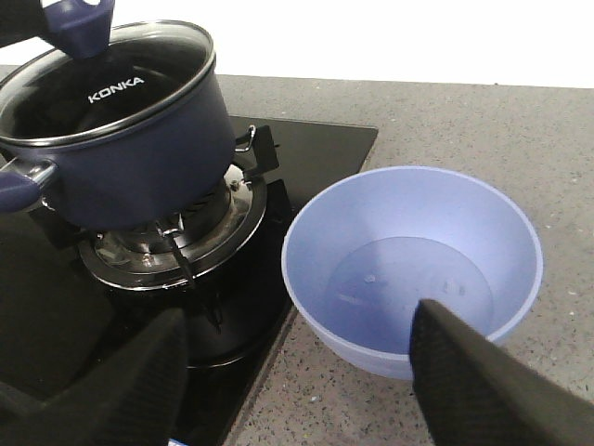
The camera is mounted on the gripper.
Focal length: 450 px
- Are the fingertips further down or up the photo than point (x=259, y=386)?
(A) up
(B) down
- A
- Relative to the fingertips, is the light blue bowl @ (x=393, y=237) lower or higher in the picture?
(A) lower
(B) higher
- B
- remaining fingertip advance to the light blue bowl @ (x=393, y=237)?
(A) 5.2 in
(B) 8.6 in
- B
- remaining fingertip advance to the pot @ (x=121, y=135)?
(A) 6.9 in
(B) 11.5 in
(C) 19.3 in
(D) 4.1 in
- A
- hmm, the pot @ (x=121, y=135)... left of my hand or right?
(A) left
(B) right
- A
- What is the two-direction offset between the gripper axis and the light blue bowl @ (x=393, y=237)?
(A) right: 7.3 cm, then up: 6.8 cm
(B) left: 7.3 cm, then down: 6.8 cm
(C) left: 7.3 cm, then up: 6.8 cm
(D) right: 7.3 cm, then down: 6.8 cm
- D
